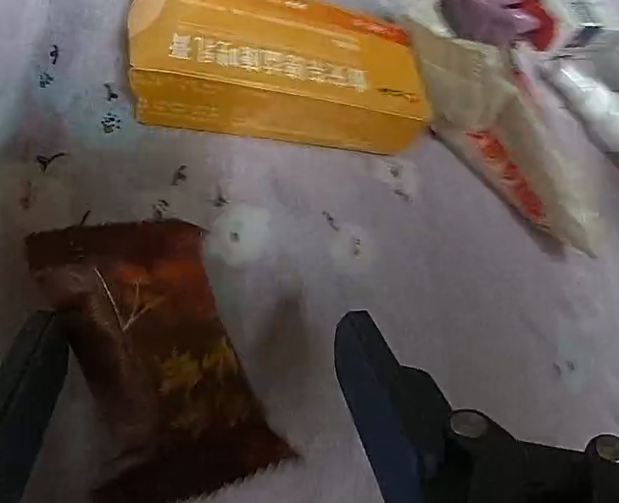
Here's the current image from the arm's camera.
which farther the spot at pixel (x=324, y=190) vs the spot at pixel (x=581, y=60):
The spot at pixel (x=581, y=60)
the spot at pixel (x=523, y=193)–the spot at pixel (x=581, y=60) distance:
6.4in
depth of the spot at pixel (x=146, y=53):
5.5in
